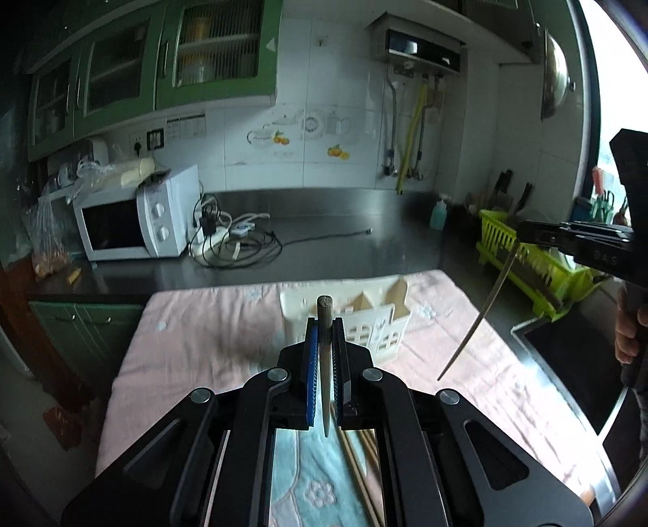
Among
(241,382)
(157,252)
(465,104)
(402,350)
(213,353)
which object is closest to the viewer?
(241,382)

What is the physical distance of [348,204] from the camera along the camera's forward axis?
1093 mm

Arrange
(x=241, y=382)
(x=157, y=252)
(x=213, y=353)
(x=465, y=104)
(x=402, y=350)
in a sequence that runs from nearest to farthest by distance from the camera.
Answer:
(x=241, y=382)
(x=213, y=353)
(x=402, y=350)
(x=157, y=252)
(x=465, y=104)

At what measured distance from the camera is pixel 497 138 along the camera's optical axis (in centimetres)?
87.1

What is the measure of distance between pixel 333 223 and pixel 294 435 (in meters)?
0.829

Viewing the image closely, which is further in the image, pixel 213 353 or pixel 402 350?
pixel 402 350

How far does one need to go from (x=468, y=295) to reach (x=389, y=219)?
0.566 metres

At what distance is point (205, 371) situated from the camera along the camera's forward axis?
0.359 meters

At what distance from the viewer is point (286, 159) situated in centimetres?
95.8

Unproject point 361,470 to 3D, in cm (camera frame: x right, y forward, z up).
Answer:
(4.5, 23.8, -26.9)

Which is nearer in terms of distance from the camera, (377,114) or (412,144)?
(377,114)

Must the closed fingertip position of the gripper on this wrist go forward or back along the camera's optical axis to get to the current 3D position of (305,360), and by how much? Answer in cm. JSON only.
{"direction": "back", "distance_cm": 4.7}

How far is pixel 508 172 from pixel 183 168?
134.2cm

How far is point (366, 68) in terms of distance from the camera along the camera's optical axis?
2.637 feet

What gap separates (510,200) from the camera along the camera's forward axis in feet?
2.917

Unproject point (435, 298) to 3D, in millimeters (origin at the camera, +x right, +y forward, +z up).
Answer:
(267, 571, -91)

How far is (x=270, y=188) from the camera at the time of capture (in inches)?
39.50

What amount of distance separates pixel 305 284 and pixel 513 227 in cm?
71.6

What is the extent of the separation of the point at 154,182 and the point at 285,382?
0.726 meters

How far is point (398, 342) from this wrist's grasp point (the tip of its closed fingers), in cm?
30.4

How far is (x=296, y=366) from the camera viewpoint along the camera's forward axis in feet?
0.268

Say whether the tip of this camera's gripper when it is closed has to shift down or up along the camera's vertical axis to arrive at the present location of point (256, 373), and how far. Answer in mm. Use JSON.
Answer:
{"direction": "down", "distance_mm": 148}

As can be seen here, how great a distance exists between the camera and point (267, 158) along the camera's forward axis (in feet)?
3.084

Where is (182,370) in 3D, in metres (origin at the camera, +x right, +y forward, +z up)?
(-0.249, 0.349, -0.187)

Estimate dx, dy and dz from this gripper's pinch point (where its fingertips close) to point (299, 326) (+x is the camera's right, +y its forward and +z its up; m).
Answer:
(-0.034, 0.172, -0.046)

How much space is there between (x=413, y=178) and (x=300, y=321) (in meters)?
1.019

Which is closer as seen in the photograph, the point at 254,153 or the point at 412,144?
the point at 254,153
